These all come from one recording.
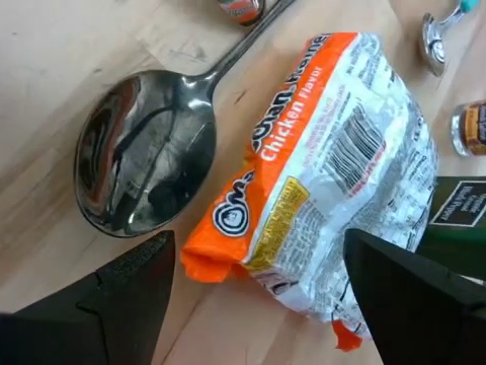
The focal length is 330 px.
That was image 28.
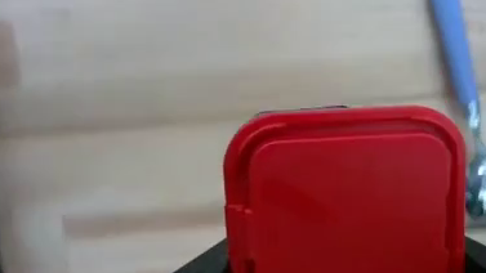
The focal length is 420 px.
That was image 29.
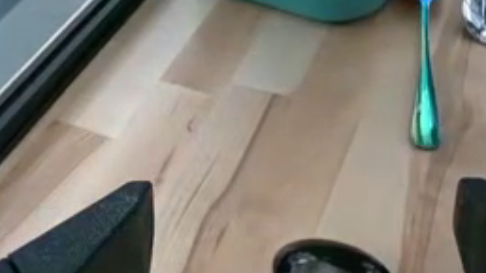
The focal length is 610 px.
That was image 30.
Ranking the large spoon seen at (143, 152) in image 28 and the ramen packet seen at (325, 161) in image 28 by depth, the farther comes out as the ramen packet.
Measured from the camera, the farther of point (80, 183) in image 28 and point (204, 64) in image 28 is point (204, 64) in image 28.
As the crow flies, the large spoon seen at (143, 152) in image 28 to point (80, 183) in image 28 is 2 cm.
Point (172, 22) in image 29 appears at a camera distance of 28 cm.
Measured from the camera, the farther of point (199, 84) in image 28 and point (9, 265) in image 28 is point (199, 84) in image 28.
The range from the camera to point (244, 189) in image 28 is 11 cm.
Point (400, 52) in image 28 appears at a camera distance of 21 cm.
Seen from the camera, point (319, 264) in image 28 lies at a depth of 12 cm.
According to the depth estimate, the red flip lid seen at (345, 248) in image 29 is 8 cm from the camera.
